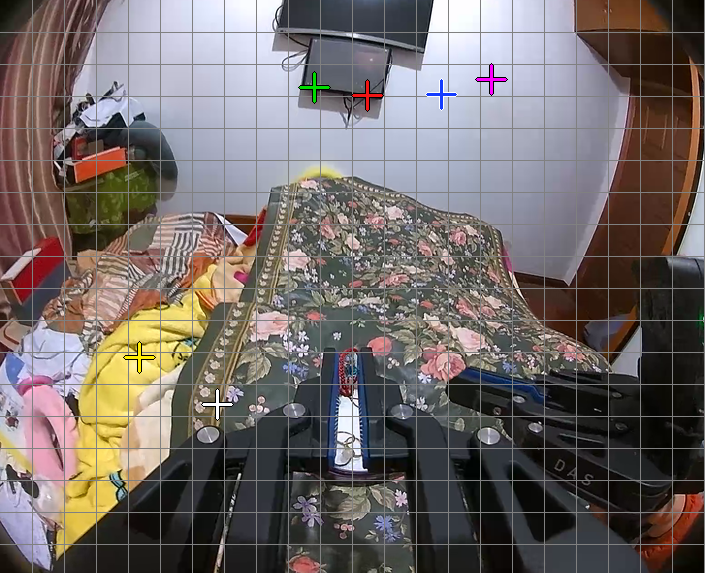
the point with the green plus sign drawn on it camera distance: 107.8cm
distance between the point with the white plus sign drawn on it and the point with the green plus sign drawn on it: 135.9cm
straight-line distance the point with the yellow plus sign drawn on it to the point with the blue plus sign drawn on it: 161.2cm
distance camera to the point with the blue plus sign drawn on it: 117.5cm
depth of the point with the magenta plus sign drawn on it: 110.6cm
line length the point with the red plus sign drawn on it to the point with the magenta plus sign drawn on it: 74.8cm
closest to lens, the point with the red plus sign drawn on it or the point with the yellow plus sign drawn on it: The point with the yellow plus sign drawn on it
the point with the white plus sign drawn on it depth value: 22.5cm
